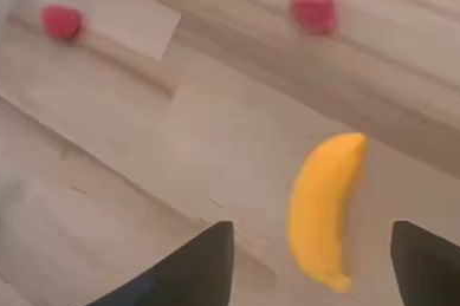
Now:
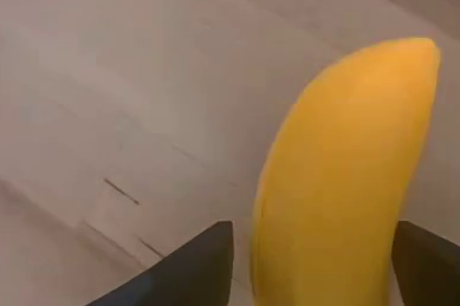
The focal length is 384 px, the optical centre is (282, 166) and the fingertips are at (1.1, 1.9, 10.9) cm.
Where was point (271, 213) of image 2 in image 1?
[294, 207]
